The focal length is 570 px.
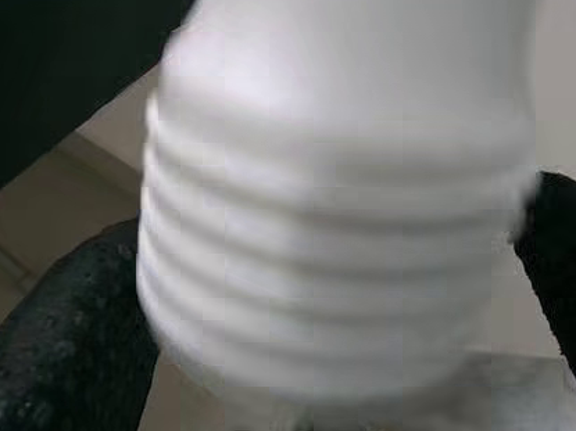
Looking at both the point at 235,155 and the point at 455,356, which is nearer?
the point at 235,155

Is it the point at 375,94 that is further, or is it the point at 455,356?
the point at 455,356

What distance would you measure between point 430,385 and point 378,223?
0.105 ft

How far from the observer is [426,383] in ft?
0.264

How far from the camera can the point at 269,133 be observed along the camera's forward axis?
6.1cm

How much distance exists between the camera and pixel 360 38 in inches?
2.37

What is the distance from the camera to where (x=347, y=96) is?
2.38 inches

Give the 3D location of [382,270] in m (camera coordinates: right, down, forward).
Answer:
(0.011, 0.007, 0.067)

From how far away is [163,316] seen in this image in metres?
0.076

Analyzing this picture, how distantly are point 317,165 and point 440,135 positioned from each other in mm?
15

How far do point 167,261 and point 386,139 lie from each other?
0.033m

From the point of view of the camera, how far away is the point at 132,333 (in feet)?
0.249

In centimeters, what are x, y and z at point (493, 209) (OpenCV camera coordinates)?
(2.8, -0.1, 7.6)

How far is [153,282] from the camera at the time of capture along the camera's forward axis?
0.249 ft

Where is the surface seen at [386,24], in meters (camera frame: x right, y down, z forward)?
(0.011, -0.021, 0.060)

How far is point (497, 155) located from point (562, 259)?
0.022 m

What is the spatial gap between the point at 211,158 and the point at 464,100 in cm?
3.1

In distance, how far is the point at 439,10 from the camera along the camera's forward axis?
0.199 feet

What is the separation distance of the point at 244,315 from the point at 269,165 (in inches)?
0.77

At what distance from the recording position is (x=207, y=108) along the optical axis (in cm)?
6.4
